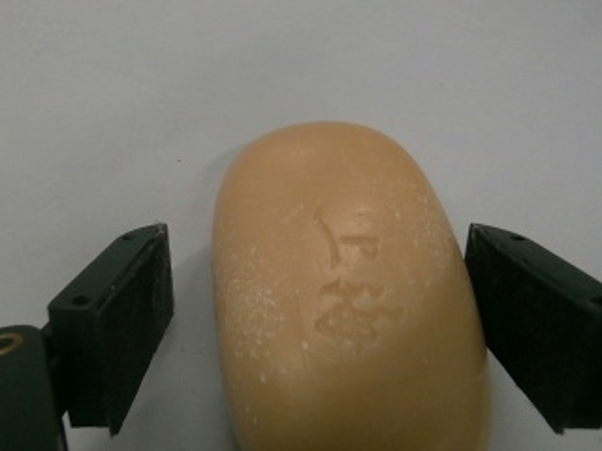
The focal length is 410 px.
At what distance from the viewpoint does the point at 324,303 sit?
82mm

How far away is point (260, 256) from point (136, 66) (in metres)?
0.092

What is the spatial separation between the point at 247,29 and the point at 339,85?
41 mm

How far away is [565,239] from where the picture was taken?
0.122 metres

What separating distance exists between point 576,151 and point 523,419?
0.085 metres

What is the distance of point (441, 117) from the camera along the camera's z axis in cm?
13.7

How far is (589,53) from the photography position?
0.153 metres

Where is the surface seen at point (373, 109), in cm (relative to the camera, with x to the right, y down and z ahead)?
(2.4, -3.8, 13.6)

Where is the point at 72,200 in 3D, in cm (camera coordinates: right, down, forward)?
(-6.7, -0.7, 11.5)

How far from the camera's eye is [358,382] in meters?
0.077

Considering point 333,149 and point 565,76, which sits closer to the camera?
point 333,149

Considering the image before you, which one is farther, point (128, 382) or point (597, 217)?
point (597, 217)

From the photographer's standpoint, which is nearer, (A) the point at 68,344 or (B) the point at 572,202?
(A) the point at 68,344

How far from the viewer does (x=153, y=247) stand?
8.2cm

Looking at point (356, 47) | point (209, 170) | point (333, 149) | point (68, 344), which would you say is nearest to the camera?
point (68, 344)

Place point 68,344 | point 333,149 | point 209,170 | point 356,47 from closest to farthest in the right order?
point 68,344, point 333,149, point 209,170, point 356,47

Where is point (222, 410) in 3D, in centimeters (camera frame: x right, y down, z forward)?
(-1.9, 4.4, 9.7)

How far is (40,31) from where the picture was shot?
0.461 feet

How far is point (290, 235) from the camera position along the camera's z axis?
0.088 meters

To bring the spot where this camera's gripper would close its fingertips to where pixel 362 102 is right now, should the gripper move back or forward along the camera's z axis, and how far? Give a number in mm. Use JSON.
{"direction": "forward", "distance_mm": 23}

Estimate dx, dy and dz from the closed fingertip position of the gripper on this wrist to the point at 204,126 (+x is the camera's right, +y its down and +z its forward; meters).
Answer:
(-0.033, -0.039, 0.015)

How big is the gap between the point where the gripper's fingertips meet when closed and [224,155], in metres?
0.040

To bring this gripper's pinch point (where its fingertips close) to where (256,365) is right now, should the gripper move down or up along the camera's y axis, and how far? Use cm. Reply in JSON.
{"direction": "down", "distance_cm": 2.0}

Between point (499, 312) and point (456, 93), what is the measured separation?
3.39 inches

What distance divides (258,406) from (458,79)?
12.4 centimetres

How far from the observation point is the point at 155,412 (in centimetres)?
9.5

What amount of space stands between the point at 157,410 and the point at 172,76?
104mm
